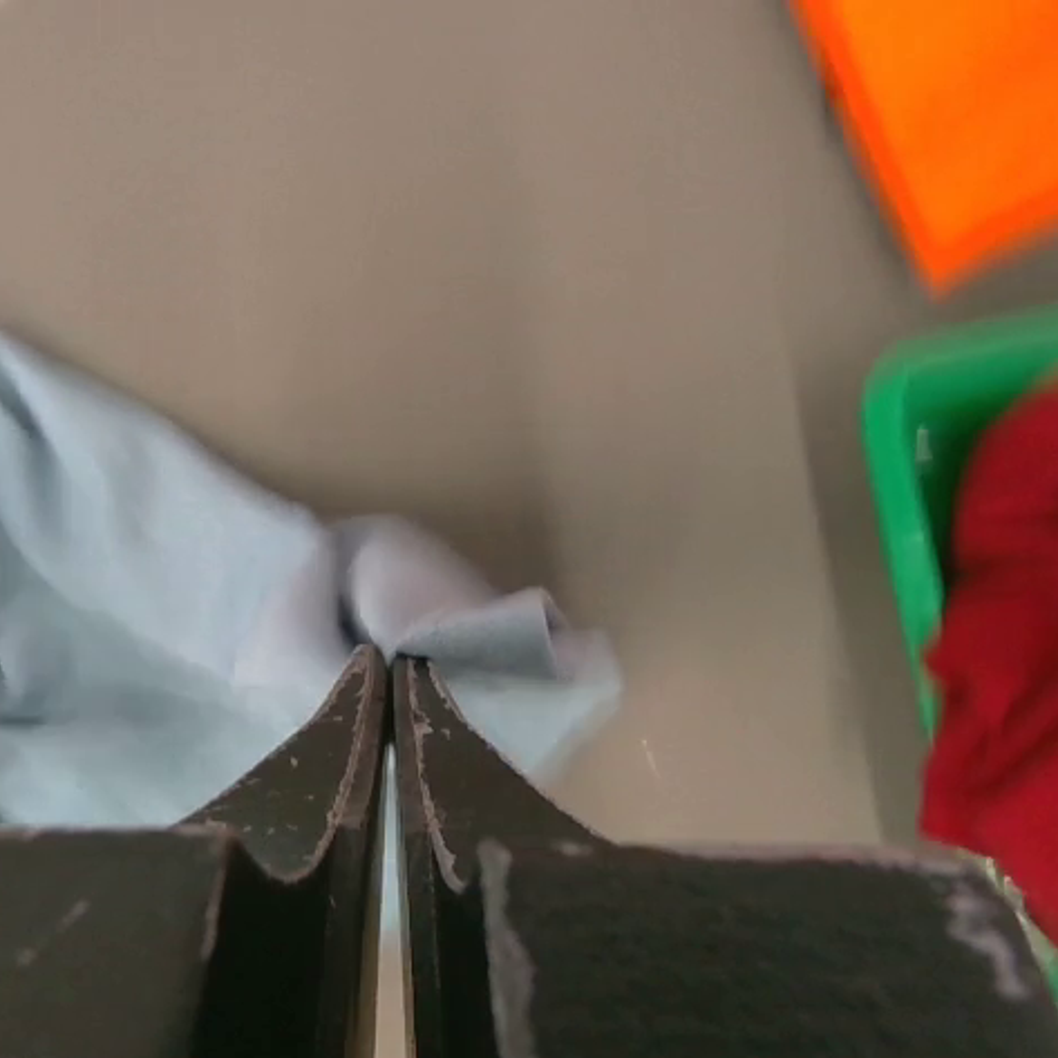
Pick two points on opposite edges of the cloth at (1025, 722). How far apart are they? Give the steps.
Physical span ≈ 14.7 cm
Edges: (1025, 399), (1025, 898)
Span in pixels = 898 - 399 = 499 px
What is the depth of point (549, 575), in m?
0.362
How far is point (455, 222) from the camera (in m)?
0.385
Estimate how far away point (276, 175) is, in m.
0.418
